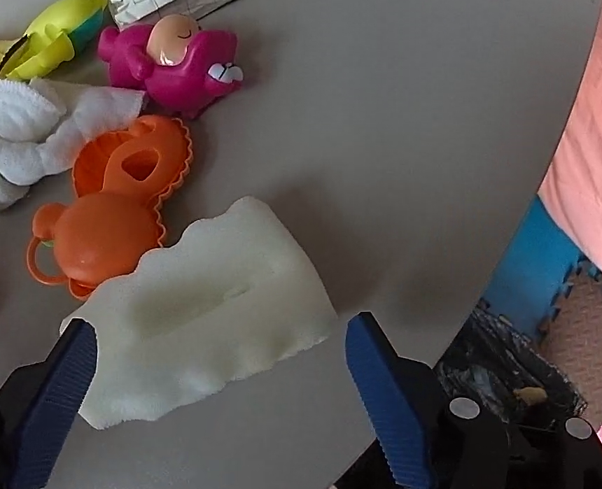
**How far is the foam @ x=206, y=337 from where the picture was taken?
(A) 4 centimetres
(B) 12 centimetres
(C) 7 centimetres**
B

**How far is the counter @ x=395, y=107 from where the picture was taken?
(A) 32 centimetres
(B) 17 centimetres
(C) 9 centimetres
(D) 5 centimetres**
B

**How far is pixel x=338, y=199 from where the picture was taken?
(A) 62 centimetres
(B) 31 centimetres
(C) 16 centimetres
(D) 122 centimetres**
C

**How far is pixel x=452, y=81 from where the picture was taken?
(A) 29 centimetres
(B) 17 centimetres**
B

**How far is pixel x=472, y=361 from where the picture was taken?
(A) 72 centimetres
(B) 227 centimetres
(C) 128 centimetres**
A

